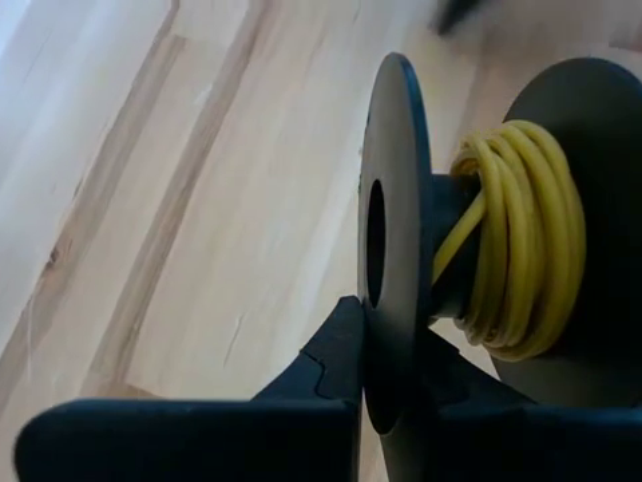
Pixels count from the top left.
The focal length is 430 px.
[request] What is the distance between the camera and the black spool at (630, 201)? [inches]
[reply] About 3.0 inches.
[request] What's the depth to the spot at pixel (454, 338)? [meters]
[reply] About 0.183 meters.
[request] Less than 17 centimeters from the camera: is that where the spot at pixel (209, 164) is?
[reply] No.
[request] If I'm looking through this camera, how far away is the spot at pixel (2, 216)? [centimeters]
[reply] About 21.4 centimeters.
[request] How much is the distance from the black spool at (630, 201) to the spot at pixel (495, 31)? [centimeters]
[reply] About 17.7 centimeters.
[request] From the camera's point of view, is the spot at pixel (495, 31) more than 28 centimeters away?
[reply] No.
